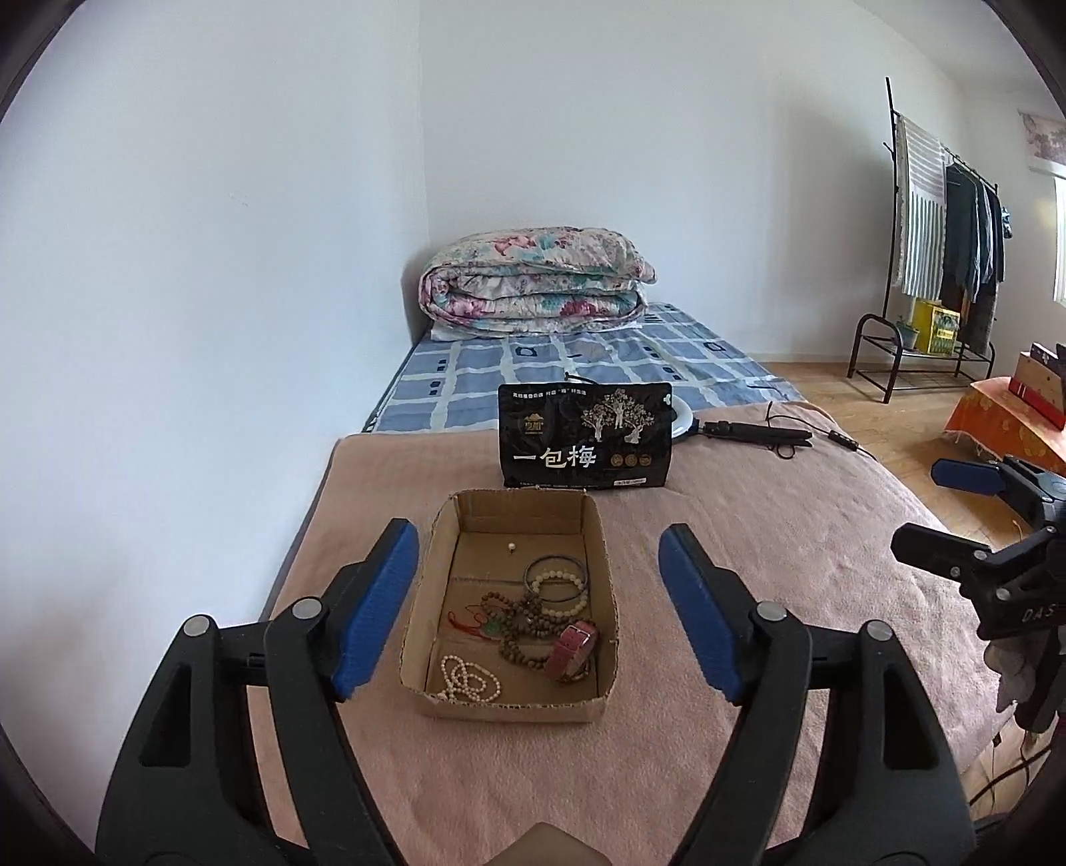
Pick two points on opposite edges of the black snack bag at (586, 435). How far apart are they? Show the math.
Physical size ≈ 23.2 cm
Edges: (500, 435), (670, 435)
Size in pixels = 670 - 500 = 170 px
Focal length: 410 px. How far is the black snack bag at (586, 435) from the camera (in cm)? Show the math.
Distance = focal length × physical size / size in pixels = 410 × 23.2 / 170 = 56.0 cm
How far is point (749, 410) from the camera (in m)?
0.754
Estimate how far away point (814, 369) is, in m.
1.840
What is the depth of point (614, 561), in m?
0.448
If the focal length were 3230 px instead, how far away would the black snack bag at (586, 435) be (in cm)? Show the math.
Distance = focal length × physical size / size in pixels = 3230 × 23.2 / 170 = 440.8 cm
